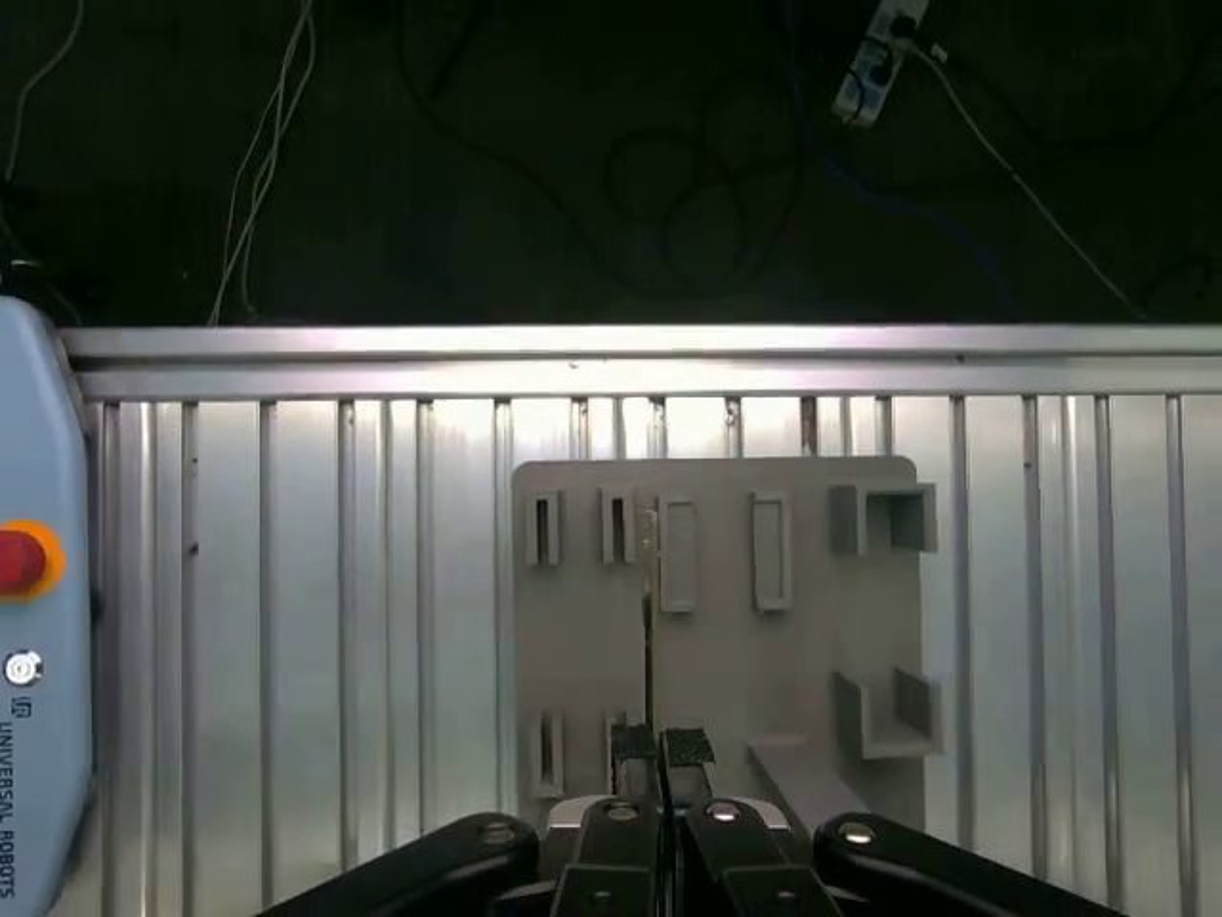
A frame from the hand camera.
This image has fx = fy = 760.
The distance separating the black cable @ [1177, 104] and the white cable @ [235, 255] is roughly 159cm.
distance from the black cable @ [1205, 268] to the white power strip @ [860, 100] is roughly 65cm
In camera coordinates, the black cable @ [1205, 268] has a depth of 126cm.
